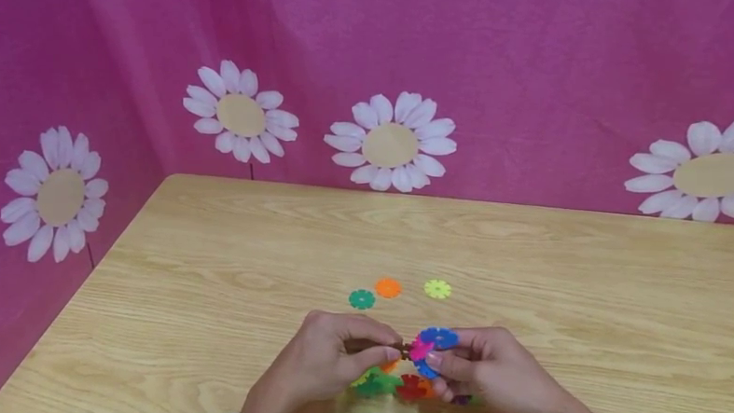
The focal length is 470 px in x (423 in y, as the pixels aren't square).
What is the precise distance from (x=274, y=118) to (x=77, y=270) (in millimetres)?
365

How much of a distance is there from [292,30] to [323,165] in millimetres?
240

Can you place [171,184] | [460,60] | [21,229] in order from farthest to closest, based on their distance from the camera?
[171,184]
[460,60]
[21,229]

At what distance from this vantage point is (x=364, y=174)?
74.0cm

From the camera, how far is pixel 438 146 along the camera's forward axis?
0.692 metres

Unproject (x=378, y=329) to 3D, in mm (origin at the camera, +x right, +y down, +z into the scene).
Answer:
(10, 127, 438)

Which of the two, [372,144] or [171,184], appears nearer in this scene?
[372,144]

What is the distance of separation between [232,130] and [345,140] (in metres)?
0.181

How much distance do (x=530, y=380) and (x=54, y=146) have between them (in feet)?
1.780

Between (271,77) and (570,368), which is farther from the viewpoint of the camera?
(271,77)

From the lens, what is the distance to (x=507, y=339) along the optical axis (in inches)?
17.47

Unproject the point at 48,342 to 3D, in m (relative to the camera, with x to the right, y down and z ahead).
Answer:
(-0.395, 0.188, 0.518)

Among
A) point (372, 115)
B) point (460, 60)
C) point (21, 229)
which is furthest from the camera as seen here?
point (372, 115)

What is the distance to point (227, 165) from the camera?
773mm

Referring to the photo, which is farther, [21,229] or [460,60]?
[460,60]

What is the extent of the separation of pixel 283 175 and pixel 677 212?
0.561 metres

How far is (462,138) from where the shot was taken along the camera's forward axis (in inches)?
26.73

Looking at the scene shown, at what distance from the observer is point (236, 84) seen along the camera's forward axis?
657 mm

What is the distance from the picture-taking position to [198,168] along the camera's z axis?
77.9 centimetres

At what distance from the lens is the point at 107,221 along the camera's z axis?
0.619m

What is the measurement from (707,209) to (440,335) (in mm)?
488

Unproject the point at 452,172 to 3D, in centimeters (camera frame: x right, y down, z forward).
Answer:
(12.2, -5.4, 72.2)

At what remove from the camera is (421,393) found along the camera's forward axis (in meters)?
0.494
